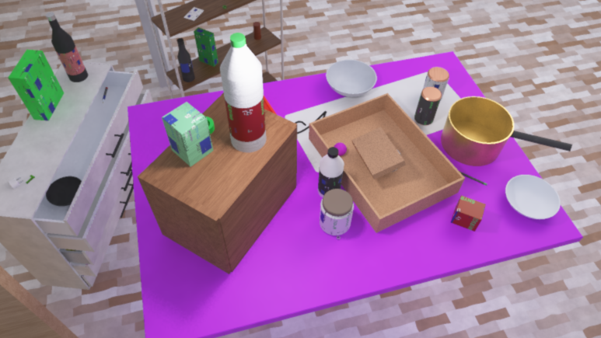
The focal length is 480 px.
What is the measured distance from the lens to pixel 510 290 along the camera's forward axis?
209.9cm

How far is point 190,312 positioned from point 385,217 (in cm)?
56.9

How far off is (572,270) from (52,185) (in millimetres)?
2216

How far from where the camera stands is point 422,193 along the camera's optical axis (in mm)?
1452

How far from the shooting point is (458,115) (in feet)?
5.26

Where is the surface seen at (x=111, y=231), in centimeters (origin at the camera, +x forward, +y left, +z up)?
(208.8, 81.1, -27.1)

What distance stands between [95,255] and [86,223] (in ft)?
0.43

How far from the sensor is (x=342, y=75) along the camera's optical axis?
1.75 m

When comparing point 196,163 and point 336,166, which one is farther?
point 336,166

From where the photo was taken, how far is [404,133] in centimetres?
159.6

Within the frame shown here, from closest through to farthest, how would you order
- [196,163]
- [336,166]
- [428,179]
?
1. [196,163]
2. [336,166]
3. [428,179]

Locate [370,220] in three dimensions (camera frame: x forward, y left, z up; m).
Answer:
(1.371, -0.200, -0.146)

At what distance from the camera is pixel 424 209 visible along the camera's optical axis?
141.9 cm

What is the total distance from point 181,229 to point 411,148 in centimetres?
77.1

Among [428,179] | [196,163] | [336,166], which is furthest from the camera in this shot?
[428,179]

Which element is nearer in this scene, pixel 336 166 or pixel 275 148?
pixel 275 148

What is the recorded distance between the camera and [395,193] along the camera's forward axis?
57.05 inches

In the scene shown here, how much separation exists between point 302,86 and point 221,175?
0.69 m

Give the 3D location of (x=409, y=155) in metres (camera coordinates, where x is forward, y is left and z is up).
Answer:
(1.539, -0.349, 0.043)

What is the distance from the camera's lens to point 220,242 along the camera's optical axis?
1.15 metres

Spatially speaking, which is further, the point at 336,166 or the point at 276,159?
the point at 336,166

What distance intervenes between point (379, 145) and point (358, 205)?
0.20 metres

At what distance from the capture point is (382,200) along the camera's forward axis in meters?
1.43
